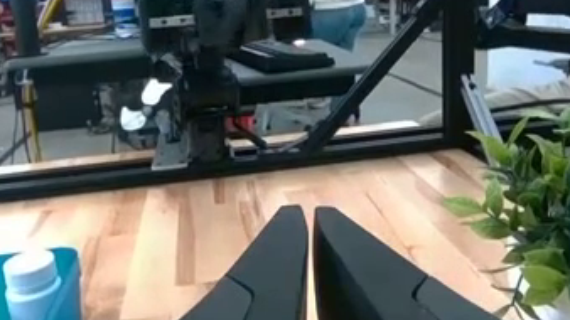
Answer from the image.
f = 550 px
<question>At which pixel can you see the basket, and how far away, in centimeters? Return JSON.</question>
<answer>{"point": [59, 315], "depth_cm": 39}</answer>
